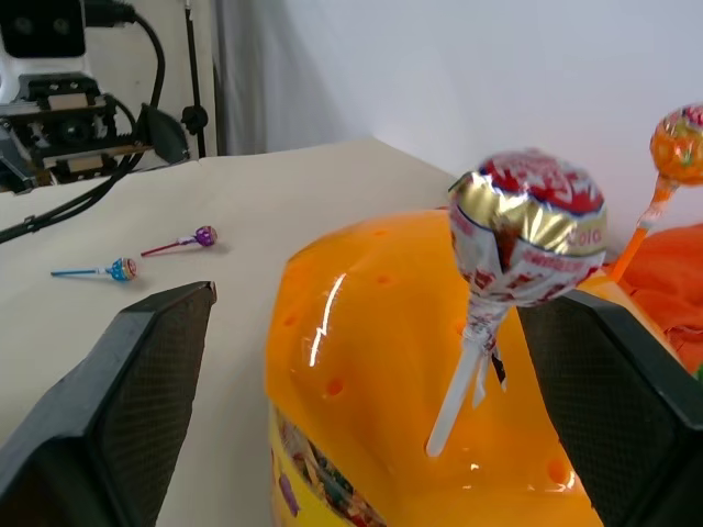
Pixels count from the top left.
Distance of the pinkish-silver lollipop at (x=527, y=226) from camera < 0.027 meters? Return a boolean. false
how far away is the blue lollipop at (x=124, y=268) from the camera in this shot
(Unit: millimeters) 419 millimeters
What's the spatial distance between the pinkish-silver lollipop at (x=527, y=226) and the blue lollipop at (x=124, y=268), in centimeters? 42.9 centimeters
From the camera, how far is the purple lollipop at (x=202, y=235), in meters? 0.483 meters
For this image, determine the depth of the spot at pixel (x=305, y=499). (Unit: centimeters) 14.8 centimeters
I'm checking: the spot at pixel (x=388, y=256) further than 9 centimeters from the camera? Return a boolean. true
